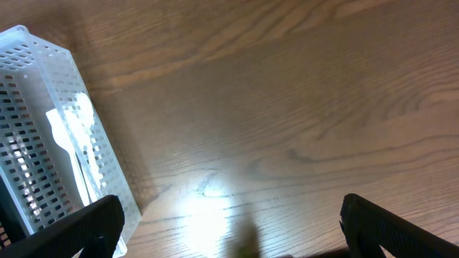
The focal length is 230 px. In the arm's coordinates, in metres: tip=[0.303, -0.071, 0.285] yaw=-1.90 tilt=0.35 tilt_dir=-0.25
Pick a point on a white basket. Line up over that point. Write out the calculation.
White basket: at (48, 199)
Where the gripper would land: (233, 133)
Offset right in the picture ≈ -0.296 m
Offset up in the picture ≈ -0.103 m
Picture right, in the arm's axes = (cos(yaw), sin(yaw)) = (cos(-1.90), sin(-1.90)) = (-0.323, -0.946)
Picture up, in the arm's axes = (-sin(yaw), cos(yaw)) = (0.946, -0.323)
Move = offset right · picture right + offset up · picture up = -0.296 · (-0.323, -0.946) + (-0.103) · (0.946, -0.323) = (-0.002, 0.313) m
Goal = tip + move = (0.303, -0.071) + (-0.002, 0.313) = (0.301, 0.242) m
Distance to move = √((-0.002)² + 0.313²) = 0.313 m
Lined up before moving (within 0.02 m)? 0.313 ≥ 0.02, so no
